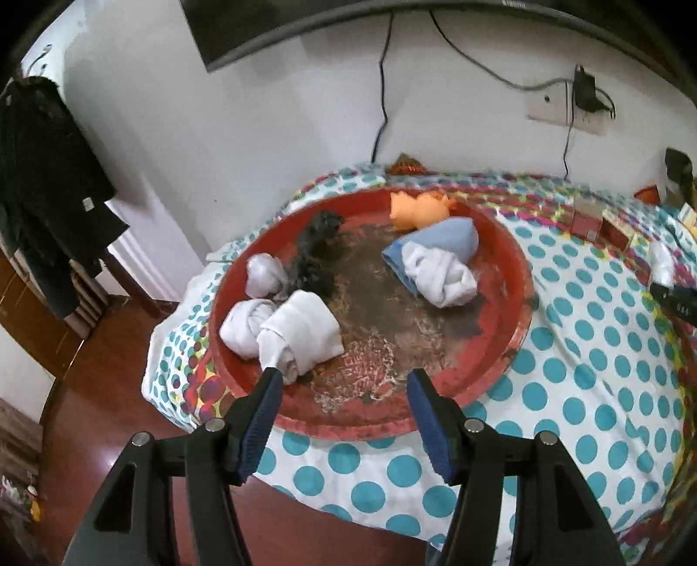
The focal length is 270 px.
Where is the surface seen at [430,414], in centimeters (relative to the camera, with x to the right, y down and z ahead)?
(3.0, 4.0, 8.4)

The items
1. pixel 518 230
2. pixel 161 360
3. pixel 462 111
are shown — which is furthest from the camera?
pixel 161 360

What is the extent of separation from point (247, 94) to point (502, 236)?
20.83 inches

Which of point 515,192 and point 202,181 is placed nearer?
point 515,192

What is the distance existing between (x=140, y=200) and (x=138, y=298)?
1.237 ft

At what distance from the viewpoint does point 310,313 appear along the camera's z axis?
0.215 metres

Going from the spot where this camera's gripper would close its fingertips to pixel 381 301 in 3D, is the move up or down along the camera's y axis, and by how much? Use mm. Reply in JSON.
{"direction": "up", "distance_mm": 34}

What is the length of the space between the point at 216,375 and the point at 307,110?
18.64 inches

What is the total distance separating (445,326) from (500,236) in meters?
0.118

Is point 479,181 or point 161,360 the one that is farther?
point 161,360

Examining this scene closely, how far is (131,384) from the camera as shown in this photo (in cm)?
108.0

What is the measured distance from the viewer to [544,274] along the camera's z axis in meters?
0.234

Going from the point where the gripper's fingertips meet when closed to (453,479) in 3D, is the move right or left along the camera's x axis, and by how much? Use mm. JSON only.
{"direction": "right", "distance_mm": 32}

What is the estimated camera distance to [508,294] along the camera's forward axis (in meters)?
0.227

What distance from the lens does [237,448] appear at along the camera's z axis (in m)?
0.066

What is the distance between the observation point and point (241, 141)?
491 mm

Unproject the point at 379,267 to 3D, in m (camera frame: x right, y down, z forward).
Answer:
(0.040, -0.037, 0.300)

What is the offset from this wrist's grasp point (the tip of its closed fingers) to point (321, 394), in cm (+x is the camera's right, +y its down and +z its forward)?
(-1.9, 4.4, 8.3)

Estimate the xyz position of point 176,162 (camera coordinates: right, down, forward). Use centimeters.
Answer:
(-46.7, -38.4, 56.5)

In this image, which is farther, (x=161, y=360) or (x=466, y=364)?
(x=161, y=360)

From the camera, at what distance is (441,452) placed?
0.070 metres

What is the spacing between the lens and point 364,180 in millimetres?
414

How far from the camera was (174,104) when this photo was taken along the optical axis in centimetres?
42.0

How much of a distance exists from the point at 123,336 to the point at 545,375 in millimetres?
2091

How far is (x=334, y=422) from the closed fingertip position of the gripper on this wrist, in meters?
0.088

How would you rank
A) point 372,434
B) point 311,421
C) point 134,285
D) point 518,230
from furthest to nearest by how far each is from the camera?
point 134,285 → point 518,230 → point 311,421 → point 372,434

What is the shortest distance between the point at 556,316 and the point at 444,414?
200 mm
